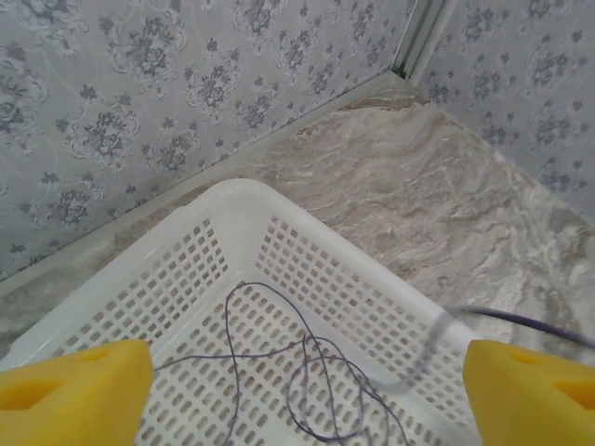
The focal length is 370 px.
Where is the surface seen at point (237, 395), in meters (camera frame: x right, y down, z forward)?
(-0.055, 0.148, 0.312)

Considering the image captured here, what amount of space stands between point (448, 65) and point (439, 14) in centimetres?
8.0

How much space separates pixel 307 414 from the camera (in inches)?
12.35

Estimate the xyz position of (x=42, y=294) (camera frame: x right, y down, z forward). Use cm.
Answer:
(-24.6, 6.7, 34.1)

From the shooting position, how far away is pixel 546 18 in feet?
1.50

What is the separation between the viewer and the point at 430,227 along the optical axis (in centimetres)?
44.1

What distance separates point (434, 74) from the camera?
610 mm

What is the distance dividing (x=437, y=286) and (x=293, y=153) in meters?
0.24

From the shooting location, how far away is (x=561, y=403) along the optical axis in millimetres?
62

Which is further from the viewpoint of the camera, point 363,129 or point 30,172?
point 363,129

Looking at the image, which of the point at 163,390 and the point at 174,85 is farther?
the point at 174,85

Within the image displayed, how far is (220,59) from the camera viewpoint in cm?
35.5

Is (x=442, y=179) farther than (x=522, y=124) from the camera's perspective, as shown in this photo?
No

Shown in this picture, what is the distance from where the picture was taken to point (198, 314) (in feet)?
1.12

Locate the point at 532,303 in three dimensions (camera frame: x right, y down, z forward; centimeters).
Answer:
(26.0, 9.0, 40.7)

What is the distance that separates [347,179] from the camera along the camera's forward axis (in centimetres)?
46.1

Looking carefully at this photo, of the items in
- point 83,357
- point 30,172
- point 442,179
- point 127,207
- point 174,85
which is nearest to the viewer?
point 83,357

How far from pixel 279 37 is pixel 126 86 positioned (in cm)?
17.1

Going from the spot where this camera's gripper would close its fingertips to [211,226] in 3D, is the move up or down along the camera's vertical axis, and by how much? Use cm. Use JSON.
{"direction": "up", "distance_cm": 3.3}

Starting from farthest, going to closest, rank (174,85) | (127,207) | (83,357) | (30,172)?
(127,207) > (174,85) > (30,172) > (83,357)

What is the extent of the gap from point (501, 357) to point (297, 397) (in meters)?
0.27

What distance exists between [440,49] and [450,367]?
502 mm

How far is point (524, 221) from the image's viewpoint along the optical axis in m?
0.47

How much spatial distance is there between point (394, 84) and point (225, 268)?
0.41m

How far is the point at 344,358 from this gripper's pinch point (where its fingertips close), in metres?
0.27

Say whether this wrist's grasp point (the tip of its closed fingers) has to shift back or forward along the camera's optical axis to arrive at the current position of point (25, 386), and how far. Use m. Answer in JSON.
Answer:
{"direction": "back", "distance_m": 0.021}

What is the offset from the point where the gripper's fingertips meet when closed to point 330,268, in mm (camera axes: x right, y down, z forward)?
(22, 2, 210)
